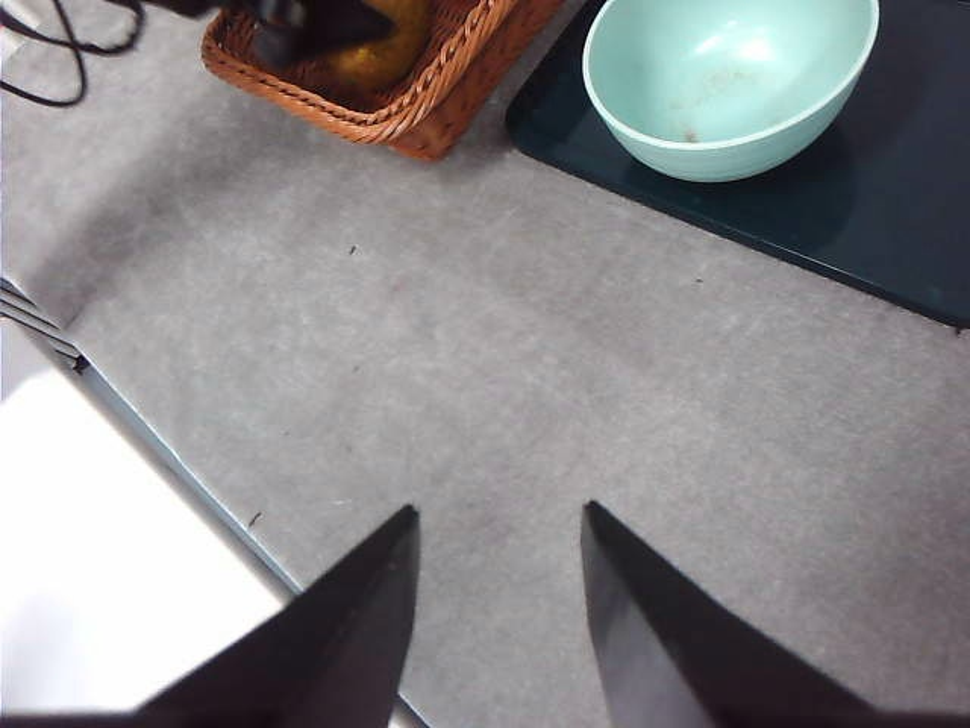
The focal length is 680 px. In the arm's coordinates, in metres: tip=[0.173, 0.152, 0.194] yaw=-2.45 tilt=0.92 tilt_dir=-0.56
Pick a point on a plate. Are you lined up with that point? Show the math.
Plate: pixel (910, 199)
Where the gripper would land if it went straight down: (664, 631)
Error right in the picture ~ 0.124 m
Error up in the picture ~ 0.169 m
Picture right, in the arm's axes = (cos(yaw), sin(yaw)) = (cos(-2.45), sin(-2.45)) = (-0.770, -0.638)
Picture up, in the arm's axes = (-sin(yaw), cos(yaw)) = (0.638, -0.770)
Move = error right * picture right + error up * picture up = 0.124 * (-0.770, -0.638) + 0.169 * (0.638, -0.770) = (0.012, -0.209) m
Goal = tip + move = (0.173, 0.152) + (0.012, -0.209) = (0.185, -0.057) m
Distance to move = sqrt(0.012**2 + (-0.209)**2) = 0.209 m
Lined up (within 0.02 m)? 0.209 >= 0.02, so no
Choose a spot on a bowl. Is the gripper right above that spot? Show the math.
Bowl: pixel (728, 78)
Where the gripper would land if it went straight down: (664, 631)
Error right in the picture ~ 0.062 m
Error up in the picture ~ 0.259 m
Picture right, in the arm's axes = (cos(yaw), sin(yaw)) = (cos(-2.45), sin(-2.45)) = (-0.770, -0.638)
Picture up, in the arm's axes = (-sin(yaw), cos(yaw)) = (0.638, -0.770)
Move = error right * picture right + error up * picture up = 0.062 * (-0.770, -0.638) + 0.259 * (0.638, -0.770) = (0.118, -0.239) m
Goal = tip + move = (0.173, 0.152) + (0.118, -0.239) = (0.291, -0.087) m
Distance to move = sqrt(0.118**2 + (-0.239)**2) = 0.267 m
Lined up (within 0.02 m)? 0.267 >= 0.02, so no
